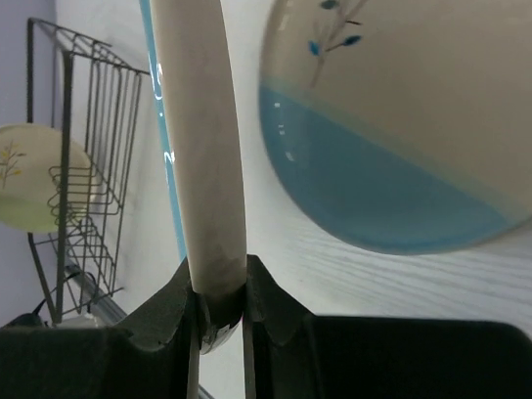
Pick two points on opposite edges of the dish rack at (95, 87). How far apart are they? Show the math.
Real size ≈ 52.6 cm
Edge pixels: (88, 36), (88, 307)
Apparent size = 307 - 36 = 271 px
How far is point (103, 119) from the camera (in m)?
0.649
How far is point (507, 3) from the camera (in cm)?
17.0
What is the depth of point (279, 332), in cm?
7.4
